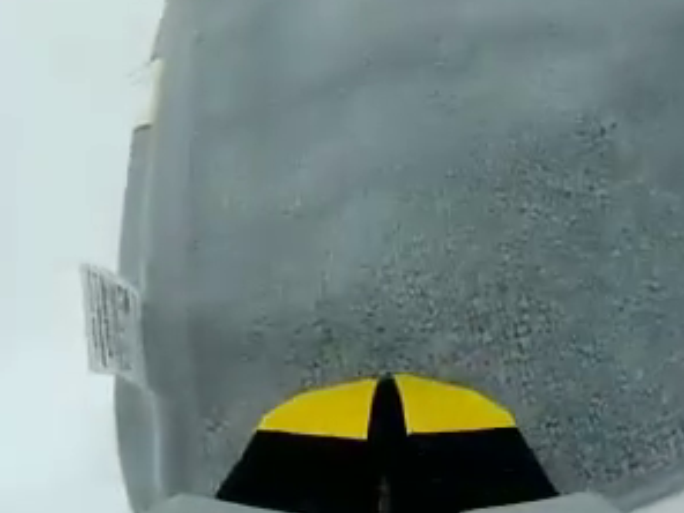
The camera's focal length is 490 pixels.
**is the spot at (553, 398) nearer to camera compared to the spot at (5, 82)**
yes

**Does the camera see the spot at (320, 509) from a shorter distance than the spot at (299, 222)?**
yes

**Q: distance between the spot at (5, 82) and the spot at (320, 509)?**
31.8 centimeters

